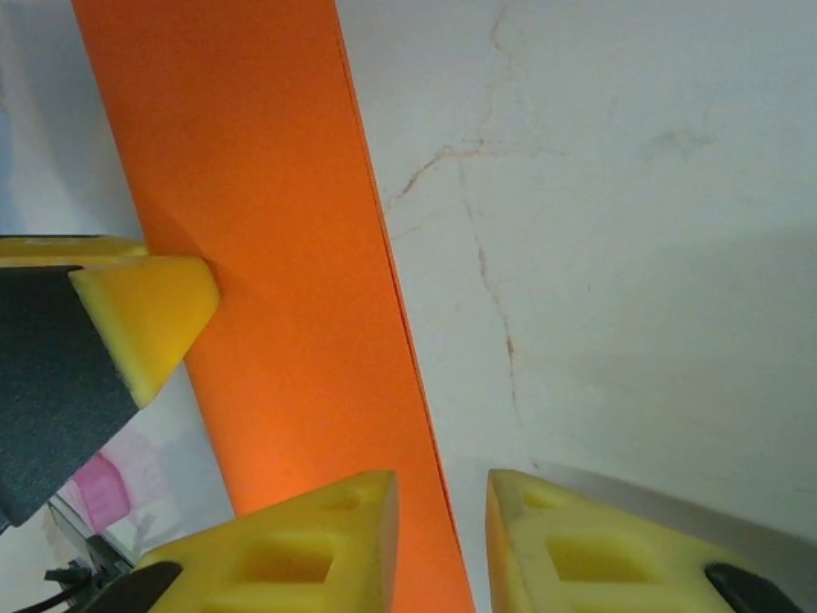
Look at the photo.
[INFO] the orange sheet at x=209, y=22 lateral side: left
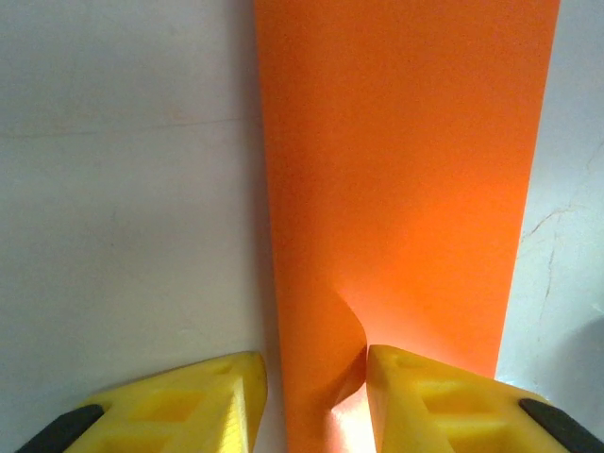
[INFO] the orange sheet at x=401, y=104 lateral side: right
